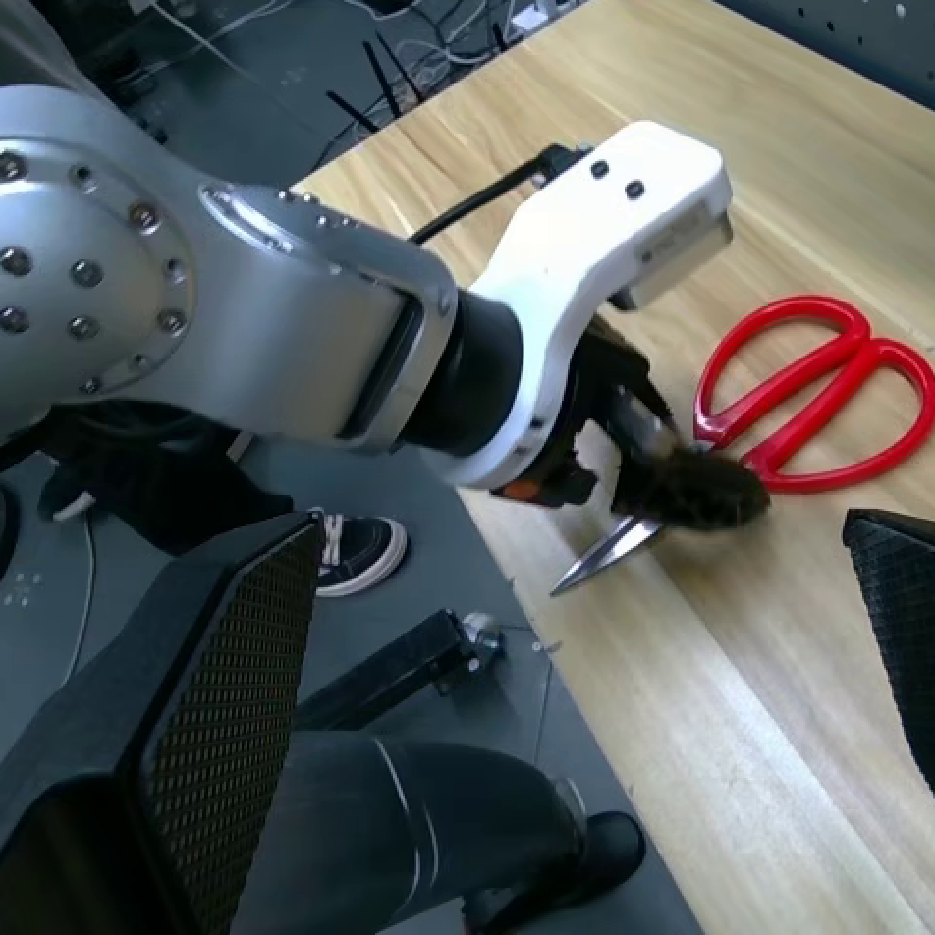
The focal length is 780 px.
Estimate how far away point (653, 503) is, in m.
0.248
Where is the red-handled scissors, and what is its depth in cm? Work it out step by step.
Location: (855, 350)
Opposite edges: (723, 341), (902, 459)
Apparent size = sqrt((902 - 723)**2 + (459 - 341)**2) = 214 px
True size ~ 9.0 cm
Depth = focal length * true size / apparent size = 780 * 9.0 / 214 = 32.8 cm
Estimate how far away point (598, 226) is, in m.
0.216
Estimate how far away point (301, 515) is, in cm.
9.9
